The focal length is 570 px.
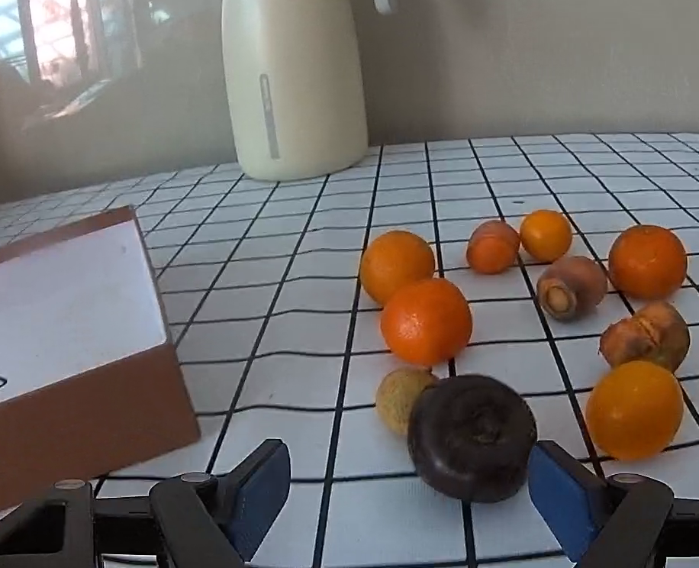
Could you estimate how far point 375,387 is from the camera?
242mm

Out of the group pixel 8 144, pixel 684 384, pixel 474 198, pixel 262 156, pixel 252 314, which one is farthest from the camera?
pixel 8 144

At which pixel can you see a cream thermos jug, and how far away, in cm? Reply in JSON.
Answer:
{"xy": [296, 46], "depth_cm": 48.8}

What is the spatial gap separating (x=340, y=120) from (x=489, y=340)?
0.335 metres

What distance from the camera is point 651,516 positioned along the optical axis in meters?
0.077

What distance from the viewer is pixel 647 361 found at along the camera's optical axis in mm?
181

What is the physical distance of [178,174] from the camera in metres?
0.634

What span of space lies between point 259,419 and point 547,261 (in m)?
0.191

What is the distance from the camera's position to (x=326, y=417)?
22.8 centimetres

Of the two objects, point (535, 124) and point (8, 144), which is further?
point (8, 144)

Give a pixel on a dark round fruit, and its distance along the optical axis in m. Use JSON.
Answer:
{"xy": [471, 437], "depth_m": 0.168}

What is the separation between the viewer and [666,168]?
1.526 ft

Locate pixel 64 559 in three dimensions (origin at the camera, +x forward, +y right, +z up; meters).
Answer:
(0.067, -0.042, -0.038)

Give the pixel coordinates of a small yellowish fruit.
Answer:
(403,399)

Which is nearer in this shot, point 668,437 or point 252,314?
point 668,437

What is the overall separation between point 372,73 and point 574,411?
51.0 cm

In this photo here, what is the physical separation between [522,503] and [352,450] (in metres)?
0.067

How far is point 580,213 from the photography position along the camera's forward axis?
1.273 feet

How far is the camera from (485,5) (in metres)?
0.574

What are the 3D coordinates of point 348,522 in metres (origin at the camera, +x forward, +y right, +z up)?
(0.177, -0.002, -0.078)
